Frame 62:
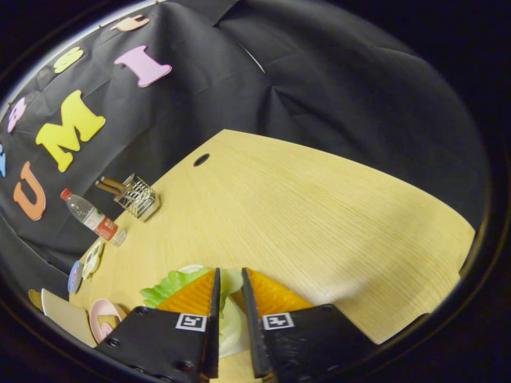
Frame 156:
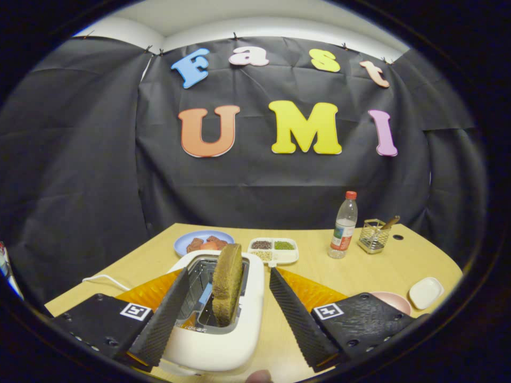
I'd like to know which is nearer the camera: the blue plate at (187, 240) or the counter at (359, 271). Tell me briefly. Going with the counter.
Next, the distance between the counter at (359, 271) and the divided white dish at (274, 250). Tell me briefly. Close to 0.288 m.
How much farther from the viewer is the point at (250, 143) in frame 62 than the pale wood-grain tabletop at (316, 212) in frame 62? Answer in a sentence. The point at (250, 143) in frame 62 is 0.226 m farther back.
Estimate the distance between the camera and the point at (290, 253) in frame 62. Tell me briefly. Estimated at 0.153 m.
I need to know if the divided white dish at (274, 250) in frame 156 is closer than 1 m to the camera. yes
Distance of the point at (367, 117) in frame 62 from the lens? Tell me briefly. Looks like 0.416 m.
